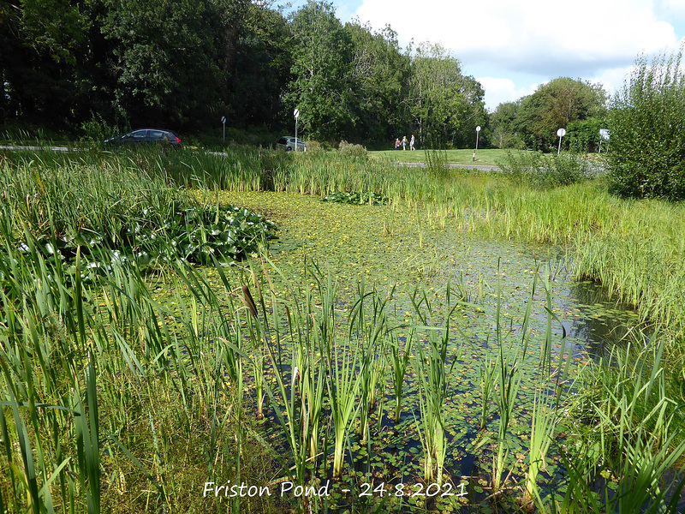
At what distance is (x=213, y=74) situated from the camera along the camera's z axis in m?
21.3

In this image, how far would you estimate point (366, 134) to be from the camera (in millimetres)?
31844

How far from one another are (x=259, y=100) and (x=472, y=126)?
20.4 metres

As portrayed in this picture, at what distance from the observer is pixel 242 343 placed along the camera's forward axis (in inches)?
89.3

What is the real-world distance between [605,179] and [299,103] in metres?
21.9

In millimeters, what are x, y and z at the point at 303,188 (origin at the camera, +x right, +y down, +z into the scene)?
(-757, -1340, 8516)

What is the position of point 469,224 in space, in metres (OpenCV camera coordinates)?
(1.75, -0.45, 6.04)

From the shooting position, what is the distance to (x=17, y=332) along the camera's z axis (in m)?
1.73

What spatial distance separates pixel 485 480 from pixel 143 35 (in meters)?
21.0

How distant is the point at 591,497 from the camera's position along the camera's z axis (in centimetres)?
113

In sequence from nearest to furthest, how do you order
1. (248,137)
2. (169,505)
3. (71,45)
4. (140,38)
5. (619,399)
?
(169,505)
(619,399)
(71,45)
(140,38)
(248,137)

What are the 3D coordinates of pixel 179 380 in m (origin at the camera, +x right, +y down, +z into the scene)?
(-0.74, 0.56, 1.99)

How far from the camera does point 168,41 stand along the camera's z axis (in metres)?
18.4

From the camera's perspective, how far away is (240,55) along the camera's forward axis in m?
25.8

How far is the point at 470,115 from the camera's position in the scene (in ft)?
126

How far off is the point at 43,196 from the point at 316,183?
542cm

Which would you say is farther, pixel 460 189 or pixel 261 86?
pixel 261 86

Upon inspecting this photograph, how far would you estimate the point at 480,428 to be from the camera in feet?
6.52

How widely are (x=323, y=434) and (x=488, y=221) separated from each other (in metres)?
4.79

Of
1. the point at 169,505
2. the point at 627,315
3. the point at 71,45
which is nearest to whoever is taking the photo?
the point at 169,505

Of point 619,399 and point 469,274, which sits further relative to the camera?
point 469,274

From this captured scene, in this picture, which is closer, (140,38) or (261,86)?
(140,38)

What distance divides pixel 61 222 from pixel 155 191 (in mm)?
799
